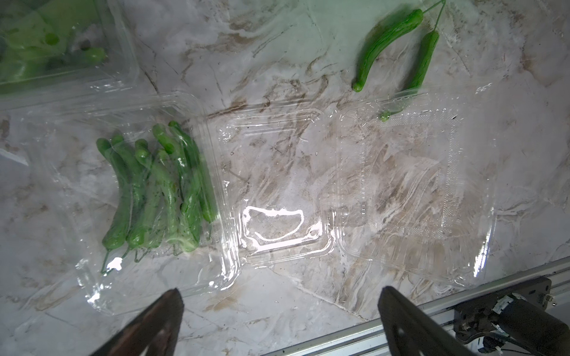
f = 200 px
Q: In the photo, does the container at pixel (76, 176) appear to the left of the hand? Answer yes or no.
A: yes
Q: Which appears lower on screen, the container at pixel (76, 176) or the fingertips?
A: the fingertips
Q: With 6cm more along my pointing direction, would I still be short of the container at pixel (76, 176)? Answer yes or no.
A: yes
